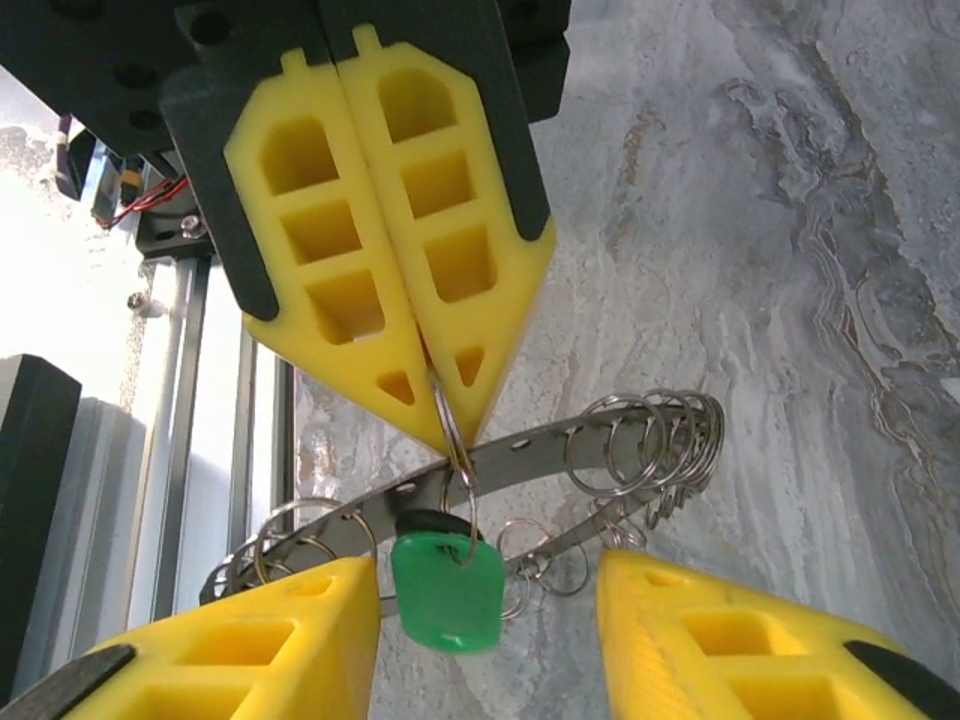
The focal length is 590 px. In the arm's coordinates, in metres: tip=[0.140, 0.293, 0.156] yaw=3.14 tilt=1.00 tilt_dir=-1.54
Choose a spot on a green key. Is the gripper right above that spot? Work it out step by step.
Green key: at (446, 596)
Where the gripper would land: (493, 600)
Offset right in the picture ≈ -0.008 m
Offset up in the picture ≈ 0.001 m
Picture right, in the arm's axes = (cos(yaw), sin(yaw)) = (cos(3.14), sin(3.14)) = (-1.000, 0.002)
Picture up, in the arm's axes = (-sin(yaw), cos(yaw)) = (-0.002, -1.000)
Move = offset right * picture right + offset up * picture up = -0.008 * (-1.000, 0.002) + 0.001 * (-0.002, -1.000) = (0.008, -0.001) m
Goal = tip + move = (0.140, 0.293) + (0.008, -0.001) = (0.148, 0.292) m
Length of the move = sqrt(0.008^2 + (-0.001)^2) = 0.008 m
Lined up (within 0.02 m)? 0.008 < 0.02, so yes
